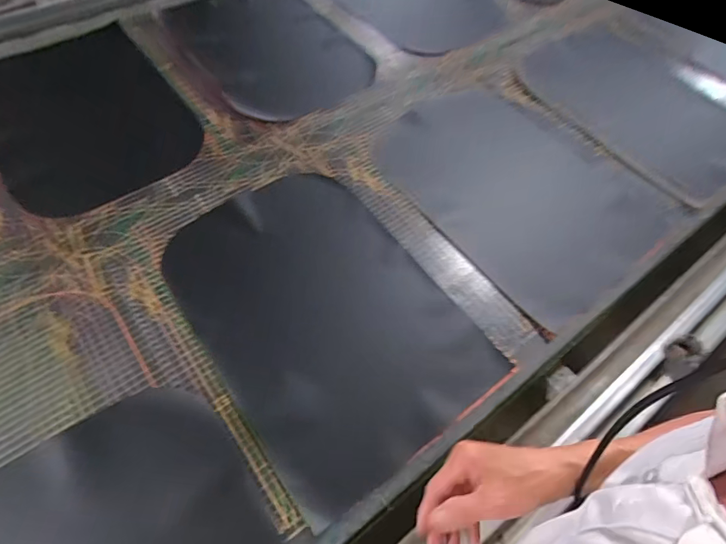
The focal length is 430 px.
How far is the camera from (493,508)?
37.1 cm

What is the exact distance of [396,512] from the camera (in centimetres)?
49.5

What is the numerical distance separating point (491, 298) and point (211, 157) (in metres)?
0.525

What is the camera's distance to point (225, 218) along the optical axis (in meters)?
0.673

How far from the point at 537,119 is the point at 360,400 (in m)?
0.604

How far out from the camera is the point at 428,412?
1.800 feet

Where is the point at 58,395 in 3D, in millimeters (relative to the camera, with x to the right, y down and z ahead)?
(-379, 153, 536)

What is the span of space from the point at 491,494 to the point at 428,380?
0.660 feet

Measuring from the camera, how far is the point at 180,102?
82.7 centimetres

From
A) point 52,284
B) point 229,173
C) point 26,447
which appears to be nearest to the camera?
point 26,447

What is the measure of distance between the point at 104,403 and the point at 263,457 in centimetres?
21.2

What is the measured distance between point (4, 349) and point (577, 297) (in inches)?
31.42

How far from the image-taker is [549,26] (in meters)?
0.900

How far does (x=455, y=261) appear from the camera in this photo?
0.656 meters

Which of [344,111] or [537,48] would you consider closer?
[344,111]

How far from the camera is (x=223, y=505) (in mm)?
483

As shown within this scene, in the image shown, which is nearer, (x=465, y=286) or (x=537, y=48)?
(x=465, y=286)

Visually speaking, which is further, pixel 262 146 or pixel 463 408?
pixel 262 146

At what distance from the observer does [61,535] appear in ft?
1.476

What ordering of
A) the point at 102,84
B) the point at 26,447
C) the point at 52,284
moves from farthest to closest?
the point at 102,84
the point at 52,284
the point at 26,447

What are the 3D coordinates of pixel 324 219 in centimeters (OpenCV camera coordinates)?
(-6.2, -8.4, 69.1)

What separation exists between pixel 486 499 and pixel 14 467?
518 millimetres

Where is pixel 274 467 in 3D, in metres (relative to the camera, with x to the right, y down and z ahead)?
(-0.104, 0.230, 0.506)
